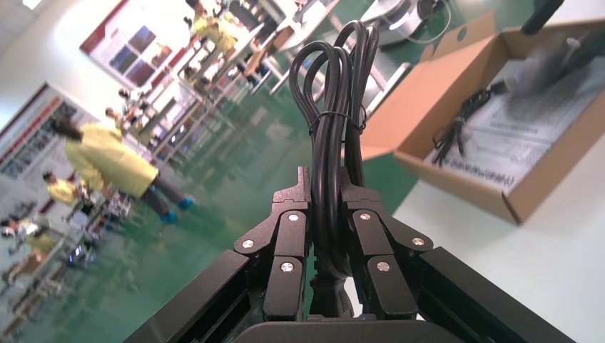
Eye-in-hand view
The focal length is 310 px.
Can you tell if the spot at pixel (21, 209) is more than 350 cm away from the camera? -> Yep.
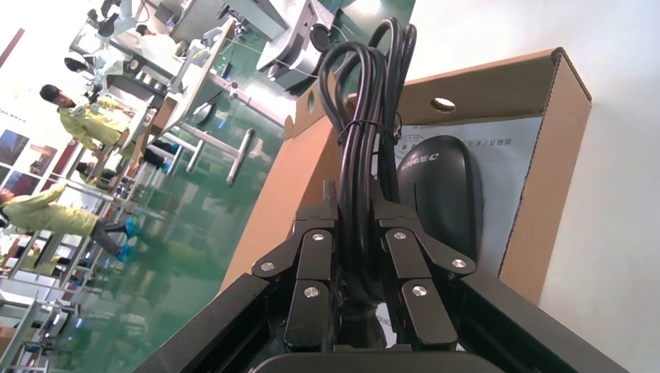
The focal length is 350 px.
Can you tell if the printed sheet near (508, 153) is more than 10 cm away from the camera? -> Yep.
